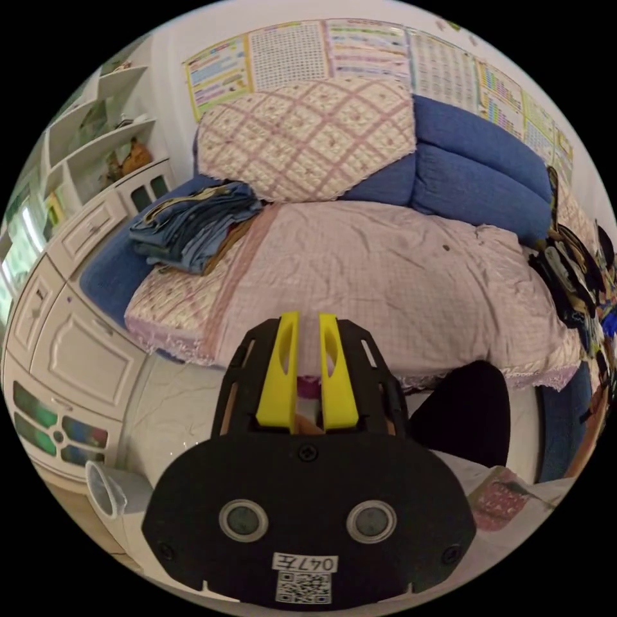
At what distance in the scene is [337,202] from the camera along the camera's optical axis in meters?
0.94

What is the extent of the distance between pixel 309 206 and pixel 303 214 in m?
0.09

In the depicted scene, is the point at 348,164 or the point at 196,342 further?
the point at 348,164

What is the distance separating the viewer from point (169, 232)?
1.844 feet

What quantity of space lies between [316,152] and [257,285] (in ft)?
2.67

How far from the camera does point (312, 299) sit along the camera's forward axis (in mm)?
581

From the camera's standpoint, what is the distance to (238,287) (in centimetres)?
64.6

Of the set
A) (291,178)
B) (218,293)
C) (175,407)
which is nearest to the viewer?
(218,293)

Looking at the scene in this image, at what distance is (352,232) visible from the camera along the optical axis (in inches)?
30.80

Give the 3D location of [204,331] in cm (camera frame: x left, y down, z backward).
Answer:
(37.7, 5.5, -56.9)

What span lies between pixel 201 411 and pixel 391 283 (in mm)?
1526

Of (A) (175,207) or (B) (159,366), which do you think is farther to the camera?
(B) (159,366)

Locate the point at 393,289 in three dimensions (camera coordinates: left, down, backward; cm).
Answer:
(-27.5, -8.9, -57.5)

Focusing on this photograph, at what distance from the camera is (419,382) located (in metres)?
0.49

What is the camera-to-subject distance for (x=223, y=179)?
2.925 feet

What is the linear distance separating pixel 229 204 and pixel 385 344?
93.3 cm

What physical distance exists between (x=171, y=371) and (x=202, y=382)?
1.373 ft

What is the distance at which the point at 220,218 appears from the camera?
0.75 m

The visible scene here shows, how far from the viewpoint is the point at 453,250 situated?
68.7 centimetres

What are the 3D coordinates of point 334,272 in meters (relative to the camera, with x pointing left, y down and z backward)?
(-0.081, -0.154, -0.639)

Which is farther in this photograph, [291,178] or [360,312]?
[291,178]

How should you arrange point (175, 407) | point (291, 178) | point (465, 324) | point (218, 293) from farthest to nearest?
point (175, 407), point (291, 178), point (218, 293), point (465, 324)

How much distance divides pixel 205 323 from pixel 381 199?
1.12 metres
